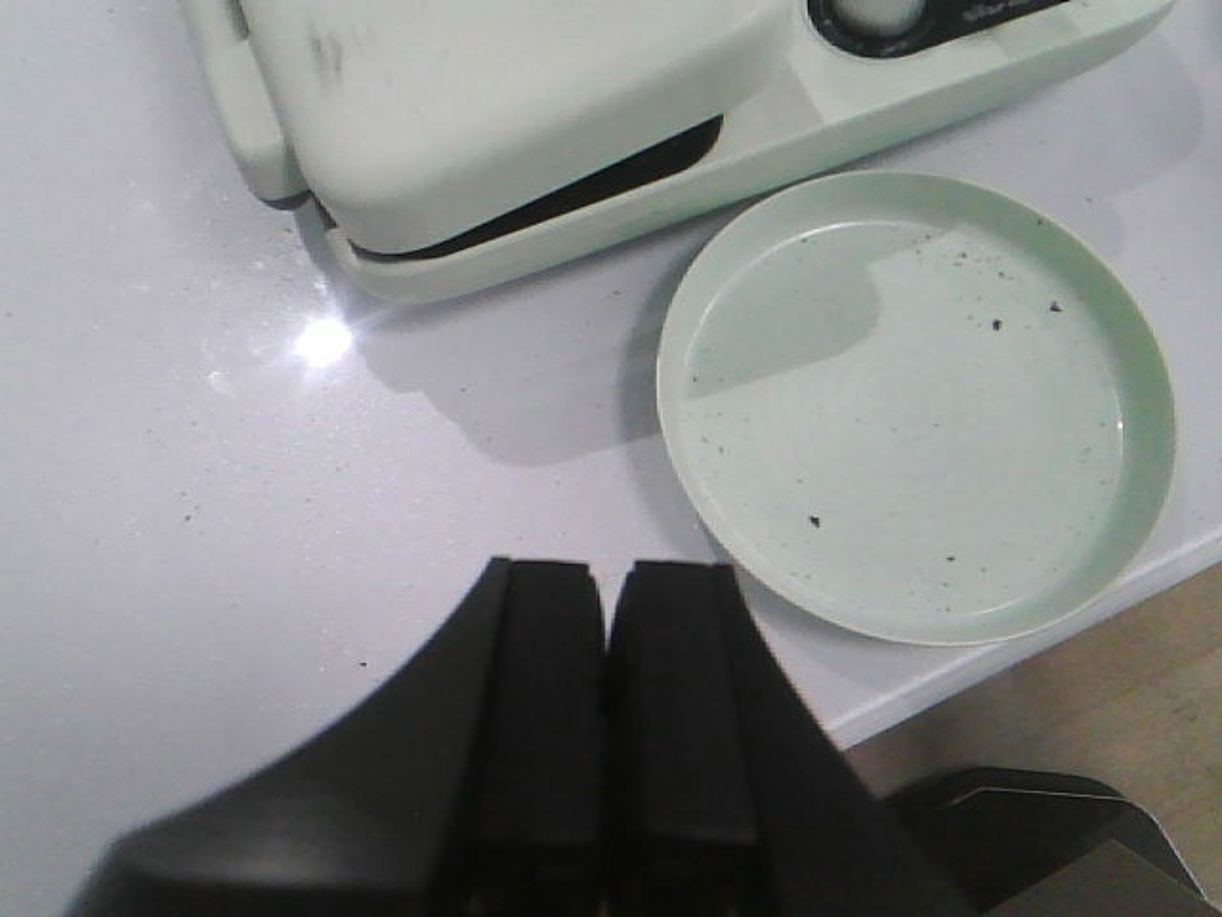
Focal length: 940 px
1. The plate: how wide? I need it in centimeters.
18.7
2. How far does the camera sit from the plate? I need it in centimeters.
36.4
